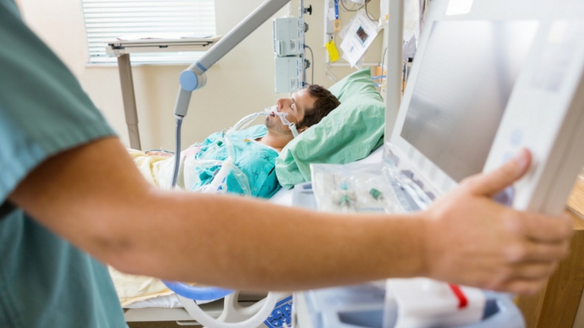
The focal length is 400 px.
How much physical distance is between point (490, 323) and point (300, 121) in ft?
6.25

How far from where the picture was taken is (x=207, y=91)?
336cm

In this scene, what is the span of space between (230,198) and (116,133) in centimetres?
13

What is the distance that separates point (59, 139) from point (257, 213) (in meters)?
0.17

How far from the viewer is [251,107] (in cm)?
340

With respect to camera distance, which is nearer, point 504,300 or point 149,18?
point 504,300

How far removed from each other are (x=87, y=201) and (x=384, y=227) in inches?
10.1

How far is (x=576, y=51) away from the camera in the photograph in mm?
395

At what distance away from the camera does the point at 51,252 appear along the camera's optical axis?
538 millimetres

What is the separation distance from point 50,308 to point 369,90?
1555mm

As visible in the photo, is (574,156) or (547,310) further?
(547,310)

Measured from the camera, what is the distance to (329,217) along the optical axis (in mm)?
371

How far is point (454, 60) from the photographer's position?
0.65 metres

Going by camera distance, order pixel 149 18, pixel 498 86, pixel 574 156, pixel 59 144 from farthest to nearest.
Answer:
pixel 149 18, pixel 498 86, pixel 574 156, pixel 59 144

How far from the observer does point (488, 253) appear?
0.35 meters

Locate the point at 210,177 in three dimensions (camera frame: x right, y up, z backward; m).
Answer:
(-0.36, -0.06, -1.76)

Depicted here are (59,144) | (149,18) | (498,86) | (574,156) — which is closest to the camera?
(59,144)

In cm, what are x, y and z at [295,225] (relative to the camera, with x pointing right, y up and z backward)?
(0, -5, -35)

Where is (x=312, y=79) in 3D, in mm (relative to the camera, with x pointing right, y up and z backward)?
(163, 664, -3143)

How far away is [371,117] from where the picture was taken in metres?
1.41

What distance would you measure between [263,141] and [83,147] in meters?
1.94

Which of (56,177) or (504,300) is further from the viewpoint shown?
(504,300)

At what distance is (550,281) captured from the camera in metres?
0.84
